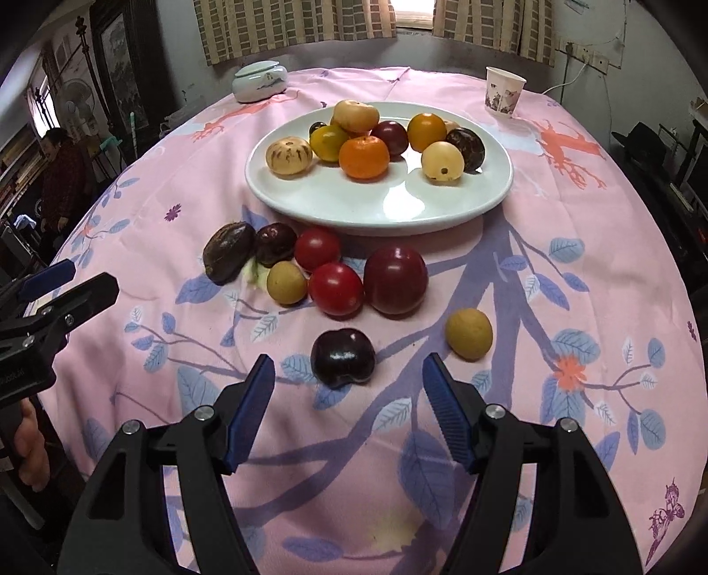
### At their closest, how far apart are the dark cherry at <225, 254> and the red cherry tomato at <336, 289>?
56 millimeters

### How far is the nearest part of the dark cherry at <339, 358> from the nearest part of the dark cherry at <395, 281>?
21 millimeters

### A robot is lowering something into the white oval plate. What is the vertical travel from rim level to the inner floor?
29 millimeters

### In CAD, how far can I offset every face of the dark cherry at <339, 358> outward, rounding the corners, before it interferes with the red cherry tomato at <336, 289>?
16 millimeters

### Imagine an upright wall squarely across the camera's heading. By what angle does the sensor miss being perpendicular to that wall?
34 degrees

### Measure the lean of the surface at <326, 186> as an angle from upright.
89 degrees

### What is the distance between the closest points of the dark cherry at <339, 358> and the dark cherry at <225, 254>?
83 millimeters

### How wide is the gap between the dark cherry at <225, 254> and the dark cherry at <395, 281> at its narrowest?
83 millimeters

